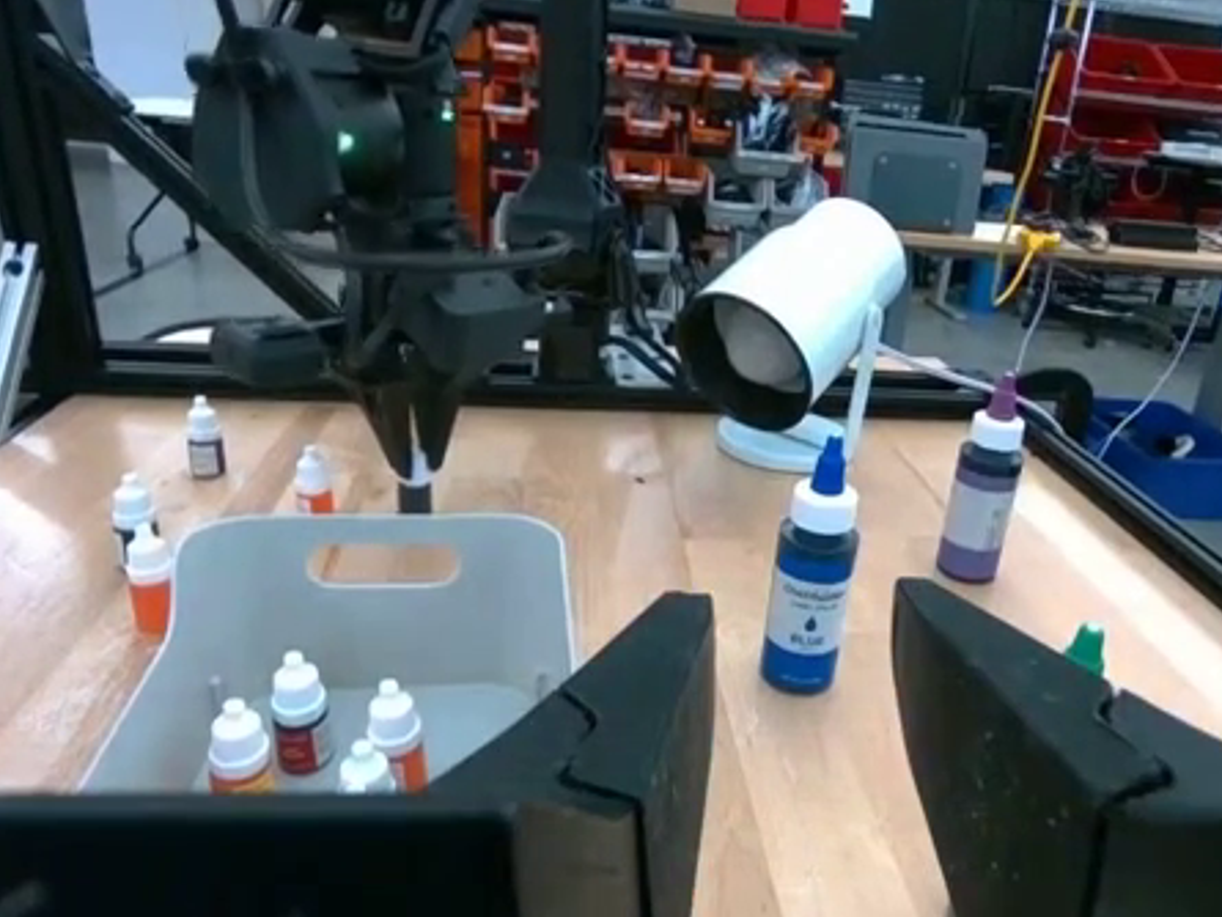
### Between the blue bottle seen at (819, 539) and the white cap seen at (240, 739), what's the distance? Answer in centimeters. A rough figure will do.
22 cm

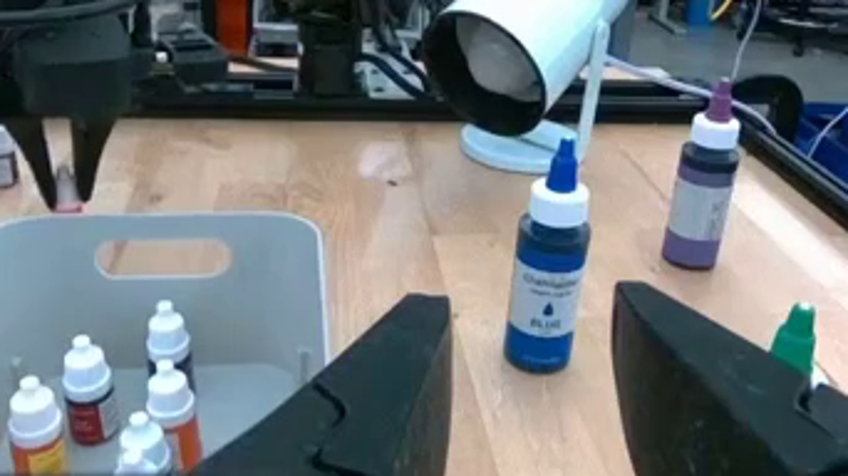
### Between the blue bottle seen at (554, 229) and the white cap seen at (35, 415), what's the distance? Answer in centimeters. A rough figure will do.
22 cm

